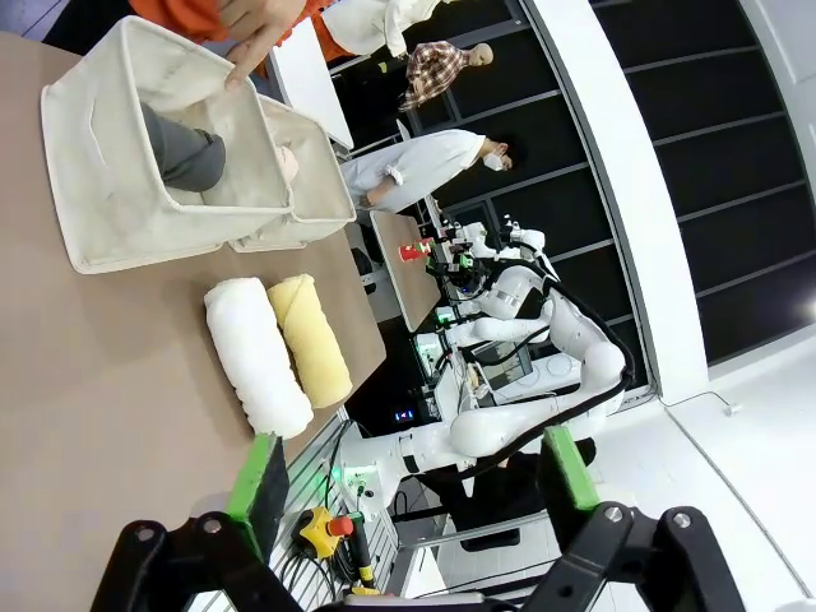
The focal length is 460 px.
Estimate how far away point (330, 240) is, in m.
1.093
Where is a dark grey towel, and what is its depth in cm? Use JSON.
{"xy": [191, 156], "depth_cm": 49.2}
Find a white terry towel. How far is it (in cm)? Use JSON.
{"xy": [242, 321], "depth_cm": 53.3}
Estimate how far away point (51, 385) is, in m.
0.305
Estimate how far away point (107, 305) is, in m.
0.396
